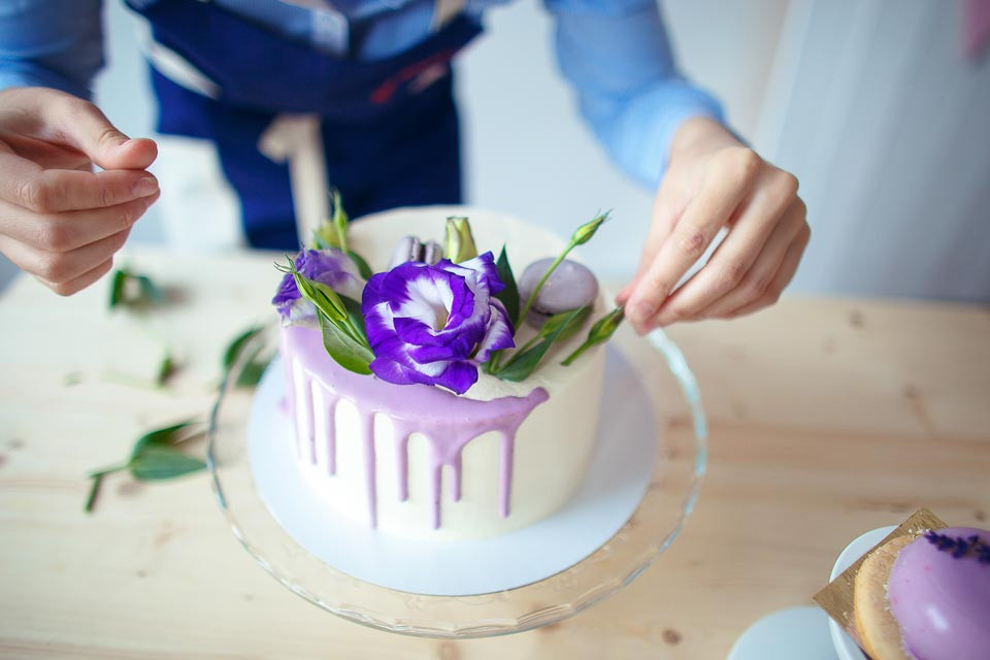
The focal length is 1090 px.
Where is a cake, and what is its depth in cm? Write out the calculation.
Position in the image: (431, 398)
Opposite edges: (338, 200), (524, 525)
Size in the image = √((524 − 338)² + (525 − 200)²) = 374 px
Physical size ≈ 19.6 cm
Distance from the camera = focal length × physical size / size in the image = 1090 × 19.6 / 374 = 57.1 cm
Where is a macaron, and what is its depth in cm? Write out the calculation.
Position in the image: (557, 289)
Opposite edges: (519, 297), (597, 279)
Size in the image = √((597 − 519)² + (297 − 279)²) = 80 px
Physical size ≈ 4.3 cm
Distance from the camera = focal length × physical size / size in the image = 1090 × 4.3 / 80 = 58.6 cm
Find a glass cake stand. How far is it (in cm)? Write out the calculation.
Position in the image: (497, 604)
Opposite edges: (237, 538), (695, 493)
Size in the image = √((695 − 237)² + (538 − 493)²) = 460 px
Physical size ≈ 25.1 cm
Distance from the camera = focal length × physical size / size in the image = 1090 × 25.1 / 460 = 59.5 cm
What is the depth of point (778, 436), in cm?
69.4
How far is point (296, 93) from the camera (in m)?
0.76
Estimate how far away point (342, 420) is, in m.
0.57
